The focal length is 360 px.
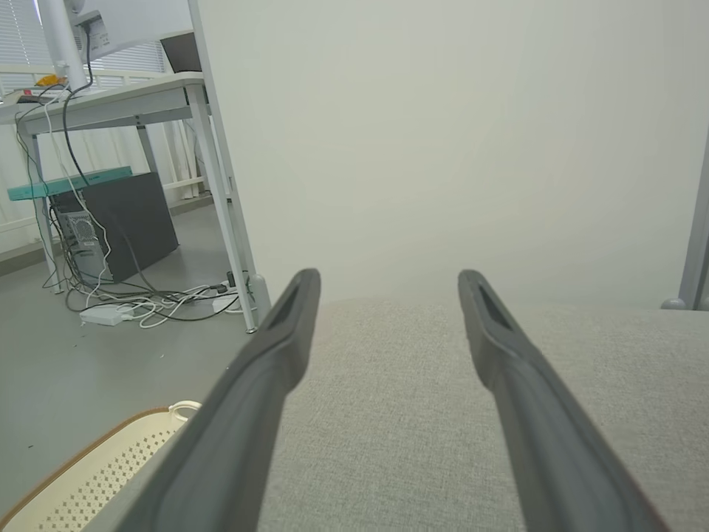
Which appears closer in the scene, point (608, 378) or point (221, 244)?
point (608, 378)

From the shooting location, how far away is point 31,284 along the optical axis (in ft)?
6.50

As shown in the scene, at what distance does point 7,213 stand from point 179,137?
1.38 m

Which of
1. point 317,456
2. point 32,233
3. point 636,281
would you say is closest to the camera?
point 317,456

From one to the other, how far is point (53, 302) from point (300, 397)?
6.015 feet

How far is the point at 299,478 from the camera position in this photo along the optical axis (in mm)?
266

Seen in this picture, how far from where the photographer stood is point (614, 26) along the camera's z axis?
489mm

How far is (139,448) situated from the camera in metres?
0.67

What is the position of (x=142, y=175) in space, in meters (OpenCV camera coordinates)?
(-1.042, -0.451, 1.888)

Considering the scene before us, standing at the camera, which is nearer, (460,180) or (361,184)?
(460,180)

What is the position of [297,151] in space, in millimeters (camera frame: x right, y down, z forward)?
(-124, -253, 810)

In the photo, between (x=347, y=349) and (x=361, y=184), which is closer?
(x=347, y=349)

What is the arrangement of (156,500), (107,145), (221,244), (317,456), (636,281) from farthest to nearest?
1. (107,145)
2. (221,244)
3. (636,281)
4. (317,456)
5. (156,500)

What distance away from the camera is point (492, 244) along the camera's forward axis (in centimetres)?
69.8

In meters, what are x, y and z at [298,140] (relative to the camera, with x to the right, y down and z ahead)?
(-0.121, -0.275, 0.799)

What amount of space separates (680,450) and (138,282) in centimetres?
194.2

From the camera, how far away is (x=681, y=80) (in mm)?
476

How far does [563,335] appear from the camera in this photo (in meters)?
0.36

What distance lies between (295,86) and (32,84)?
244.4 cm

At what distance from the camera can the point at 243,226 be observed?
37.78 inches

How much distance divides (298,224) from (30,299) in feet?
5.29

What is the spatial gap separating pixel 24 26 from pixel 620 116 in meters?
3.15

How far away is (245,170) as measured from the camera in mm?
888
